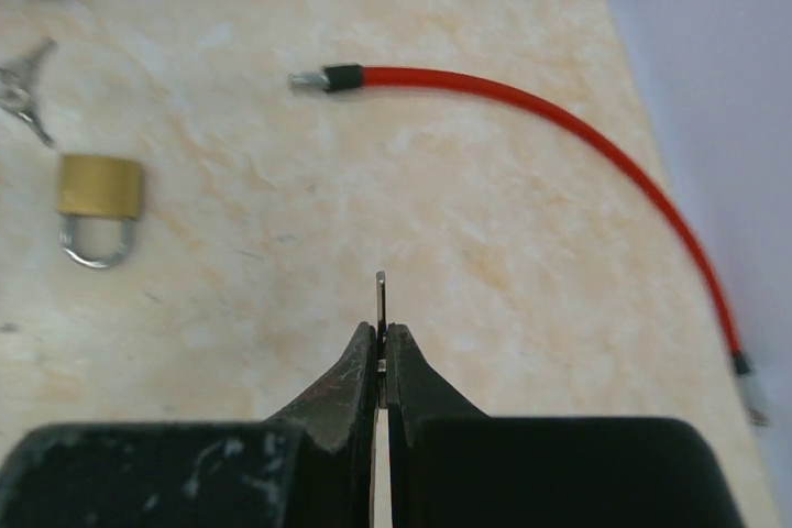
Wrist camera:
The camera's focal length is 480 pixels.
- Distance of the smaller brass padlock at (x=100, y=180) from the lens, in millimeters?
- Approximately 245 millimeters
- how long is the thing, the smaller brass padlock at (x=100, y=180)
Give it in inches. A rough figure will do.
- Approximately 2 inches
